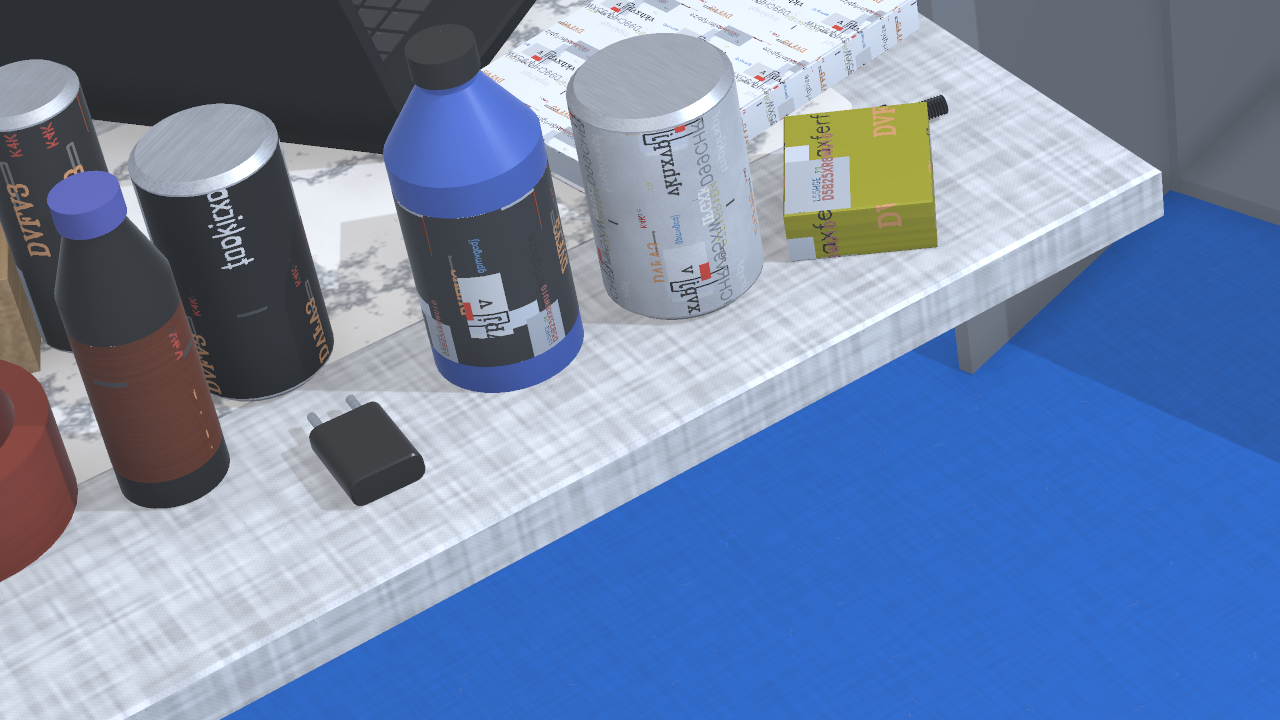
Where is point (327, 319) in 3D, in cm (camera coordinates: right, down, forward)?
(-14.1, -1.8, 138.3)

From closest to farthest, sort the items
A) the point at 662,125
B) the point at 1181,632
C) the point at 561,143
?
the point at 662,125 < the point at 561,143 < the point at 1181,632

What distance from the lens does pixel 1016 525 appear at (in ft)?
8.131

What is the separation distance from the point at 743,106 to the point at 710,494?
1128mm

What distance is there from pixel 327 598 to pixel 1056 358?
1455 millimetres

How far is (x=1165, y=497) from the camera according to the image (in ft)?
8.126

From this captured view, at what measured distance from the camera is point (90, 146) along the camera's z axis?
4.486ft

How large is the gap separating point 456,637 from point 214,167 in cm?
121.3

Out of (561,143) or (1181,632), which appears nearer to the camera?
(561,143)

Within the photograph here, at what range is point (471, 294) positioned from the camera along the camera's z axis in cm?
132.0

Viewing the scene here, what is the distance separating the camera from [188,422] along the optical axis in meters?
1.305

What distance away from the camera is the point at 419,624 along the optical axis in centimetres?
249.6

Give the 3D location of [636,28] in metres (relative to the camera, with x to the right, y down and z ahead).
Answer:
(-0.002, -0.165, 1.530)

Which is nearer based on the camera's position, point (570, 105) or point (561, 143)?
point (570, 105)

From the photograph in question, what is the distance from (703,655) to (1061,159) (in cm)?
105.5

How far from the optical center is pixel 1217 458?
2504 mm

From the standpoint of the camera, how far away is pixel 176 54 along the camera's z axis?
4.909ft
